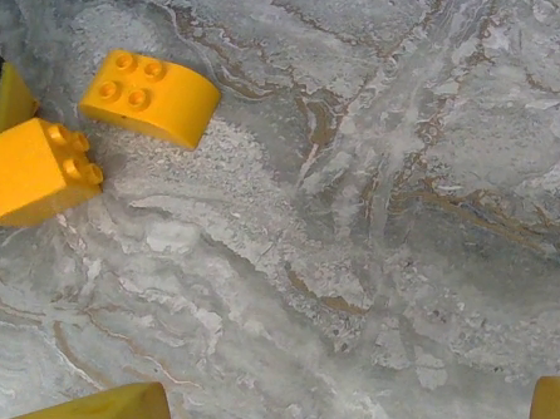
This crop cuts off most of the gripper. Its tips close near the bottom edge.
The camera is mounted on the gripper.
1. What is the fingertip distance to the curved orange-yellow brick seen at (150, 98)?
7.1 inches
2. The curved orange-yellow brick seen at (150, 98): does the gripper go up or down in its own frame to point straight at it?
up
